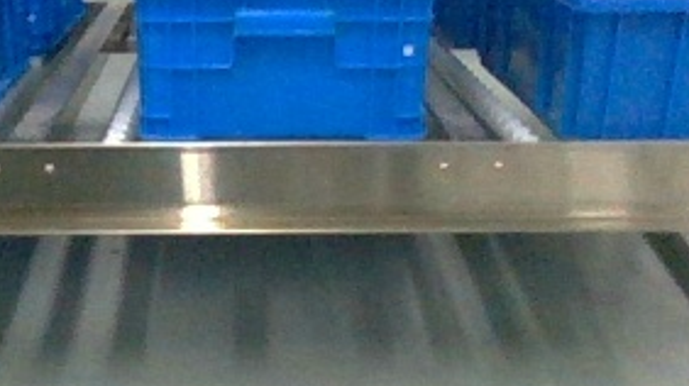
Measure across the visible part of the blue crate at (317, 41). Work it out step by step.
Actual size ≈ 29.7 cm
Endpoints: (138, 41), (426, 41)
Size in pixels = 426 - 138 = 288 px
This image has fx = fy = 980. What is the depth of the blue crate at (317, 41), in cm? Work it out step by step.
Distance = focal length × actual size / size in pixels = 980 × 29.7 / 288 = 101.1 cm
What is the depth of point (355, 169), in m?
0.998
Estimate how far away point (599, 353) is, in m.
1.261
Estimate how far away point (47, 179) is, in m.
1.011
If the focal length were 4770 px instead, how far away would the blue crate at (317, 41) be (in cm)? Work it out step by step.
Distance = focal length × actual size / size in pixels = 4770 × 29.7 / 288 = 491.9 cm
